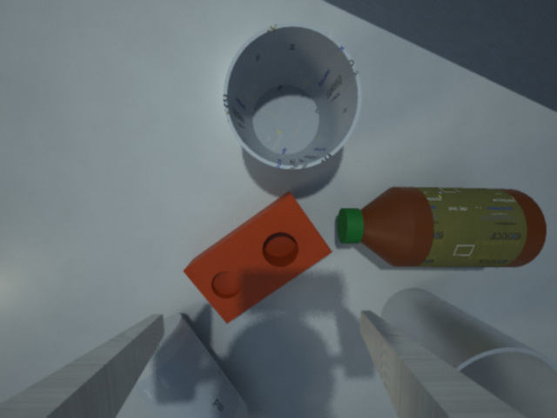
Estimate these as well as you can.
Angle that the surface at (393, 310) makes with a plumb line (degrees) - 8 degrees
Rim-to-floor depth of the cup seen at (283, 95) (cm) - 7.1 cm
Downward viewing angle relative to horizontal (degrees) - 80 degrees
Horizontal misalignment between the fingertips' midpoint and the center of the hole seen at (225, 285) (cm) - 3.9 cm
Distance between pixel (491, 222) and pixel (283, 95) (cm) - 19.1 cm
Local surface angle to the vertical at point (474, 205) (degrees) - 48 degrees
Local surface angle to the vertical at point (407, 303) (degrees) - 8 degrees
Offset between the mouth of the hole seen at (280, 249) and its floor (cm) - 2.5 cm
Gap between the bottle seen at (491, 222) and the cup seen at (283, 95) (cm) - 4.8 cm
